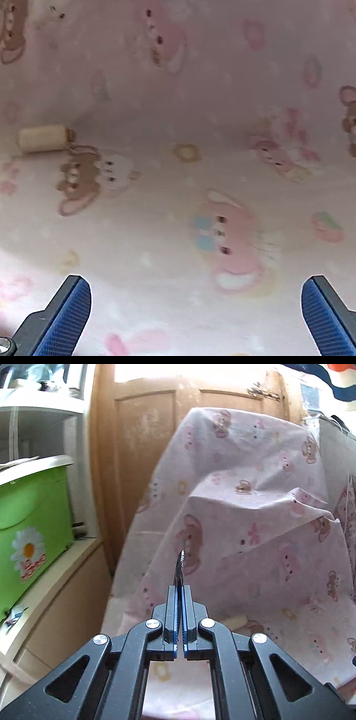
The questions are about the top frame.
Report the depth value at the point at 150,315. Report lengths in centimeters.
That's 15.0 centimeters.
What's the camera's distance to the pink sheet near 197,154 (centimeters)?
Looks like 27.9 centimeters.
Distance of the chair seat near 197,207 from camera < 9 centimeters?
No.
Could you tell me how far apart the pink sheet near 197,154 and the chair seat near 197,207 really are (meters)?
Roughly 0.070 meters in a straight line.
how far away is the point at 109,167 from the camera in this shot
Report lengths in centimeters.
It's 26.3 centimeters away.
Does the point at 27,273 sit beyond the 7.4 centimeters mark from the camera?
Yes.
